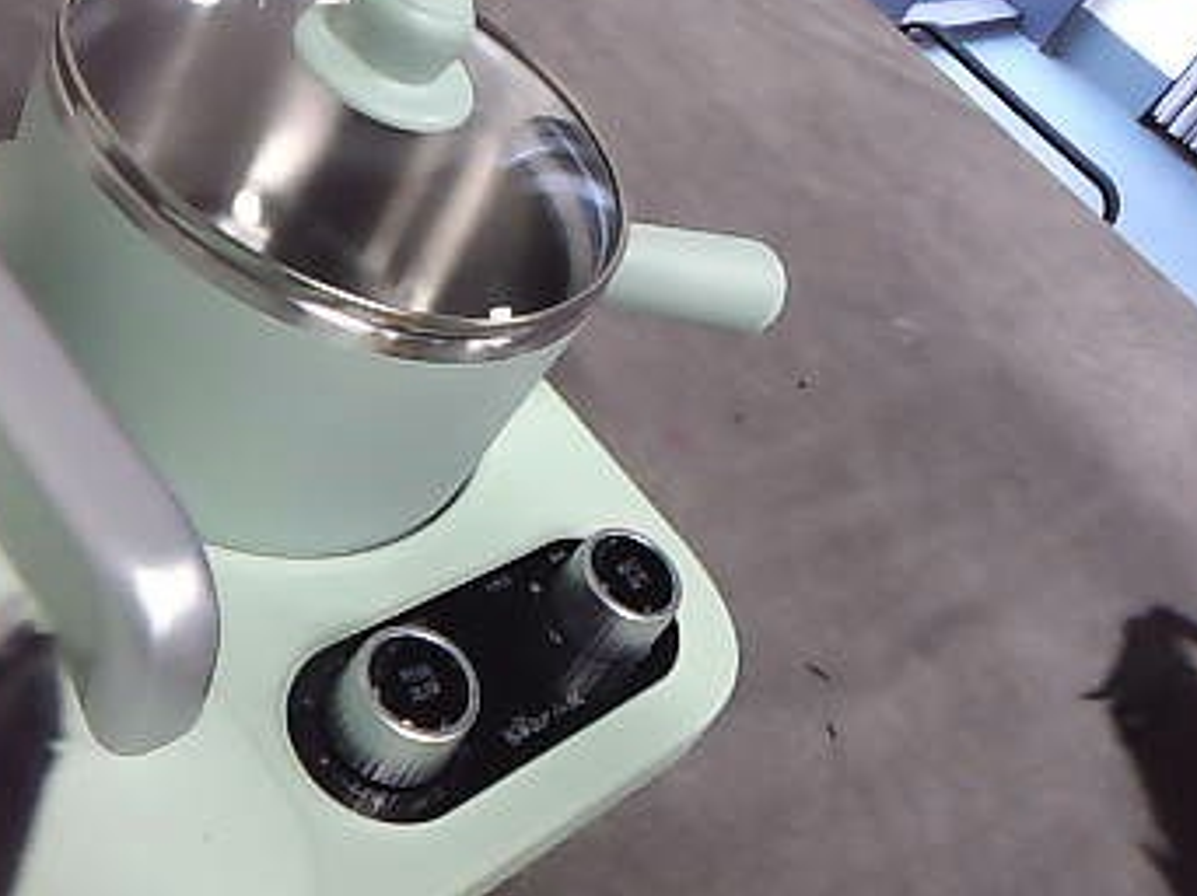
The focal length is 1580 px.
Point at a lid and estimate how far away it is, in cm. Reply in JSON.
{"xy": [299, 106], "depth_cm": 39.8}
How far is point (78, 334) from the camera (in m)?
0.376
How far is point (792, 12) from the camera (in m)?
0.985
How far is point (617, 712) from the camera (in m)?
0.427
